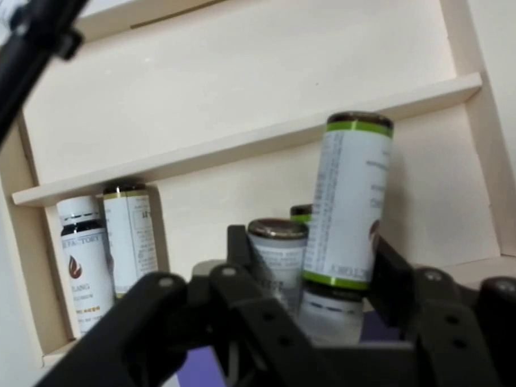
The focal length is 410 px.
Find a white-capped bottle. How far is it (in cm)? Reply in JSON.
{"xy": [86, 278], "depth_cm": 21.9}
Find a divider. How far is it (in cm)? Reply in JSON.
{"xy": [255, 141], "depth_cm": 21.5}
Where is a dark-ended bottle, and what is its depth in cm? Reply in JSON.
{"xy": [130, 244], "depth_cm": 21.6}
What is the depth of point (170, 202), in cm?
23.8
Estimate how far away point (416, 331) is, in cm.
9.9
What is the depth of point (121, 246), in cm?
21.6
